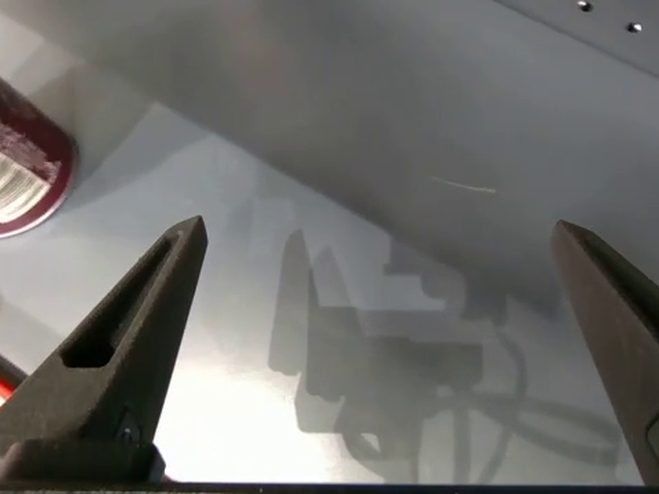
Pixel (x=17, y=168) sits 18 centimeters from the camera.
From the viewpoint of this photo, pixel (x=315, y=343) is 21 centimeters away.
Comparing pixel (x=126, y=404) with pixel (x=363, y=294), the nearer to the camera is pixel (x=126, y=404).
The distance from the camera to pixel (x=383, y=269) is 22 centimeters.
The image puts pixel (x=633, y=67) at a depth of 24 centimeters.
Measured in 3D, the distance from pixel (x=126, y=404) to pixel (x=383, y=269) is 16 centimeters.
